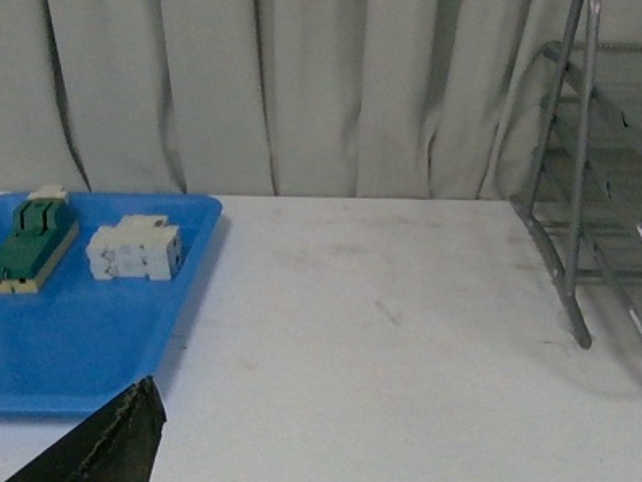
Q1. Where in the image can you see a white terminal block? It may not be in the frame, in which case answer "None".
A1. (x=134, y=249)

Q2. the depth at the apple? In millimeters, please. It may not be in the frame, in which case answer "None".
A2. None

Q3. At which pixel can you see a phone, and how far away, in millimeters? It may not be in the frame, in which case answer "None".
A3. None

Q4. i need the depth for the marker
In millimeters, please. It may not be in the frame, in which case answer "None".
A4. None

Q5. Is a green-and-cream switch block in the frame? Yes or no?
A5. yes

